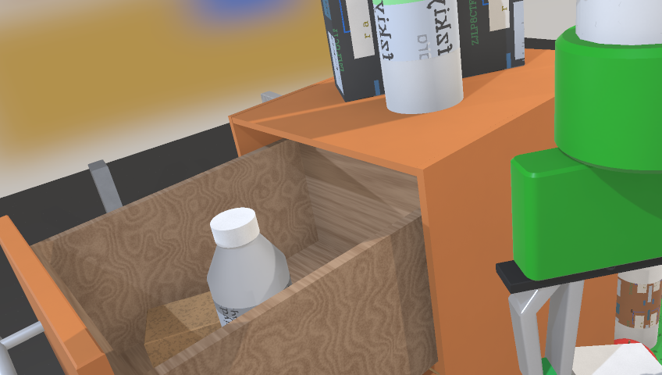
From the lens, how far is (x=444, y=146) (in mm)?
343

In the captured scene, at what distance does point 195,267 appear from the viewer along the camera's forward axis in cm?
48.3

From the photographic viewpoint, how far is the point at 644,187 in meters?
0.25

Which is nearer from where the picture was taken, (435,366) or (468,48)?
(435,366)

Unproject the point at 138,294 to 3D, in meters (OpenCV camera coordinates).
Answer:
(-0.160, 0.088, 0.455)

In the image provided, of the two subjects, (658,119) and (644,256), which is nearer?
(658,119)

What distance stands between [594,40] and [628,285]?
2.034 feet

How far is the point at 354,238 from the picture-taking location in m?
0.51

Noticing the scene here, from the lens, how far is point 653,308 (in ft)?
2.44

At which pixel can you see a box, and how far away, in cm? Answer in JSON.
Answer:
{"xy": [179, 326], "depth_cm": 42.8}

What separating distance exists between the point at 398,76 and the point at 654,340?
24.54 inches

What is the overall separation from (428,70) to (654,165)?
0.20m

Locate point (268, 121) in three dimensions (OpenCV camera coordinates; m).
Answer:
(-0.052, -0.055, 0.455)

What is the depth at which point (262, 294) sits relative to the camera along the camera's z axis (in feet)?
1.16

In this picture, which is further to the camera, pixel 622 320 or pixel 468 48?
pixel 622 320

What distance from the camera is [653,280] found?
0.72 metres

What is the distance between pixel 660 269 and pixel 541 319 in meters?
0.37

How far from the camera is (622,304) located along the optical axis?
0.76m
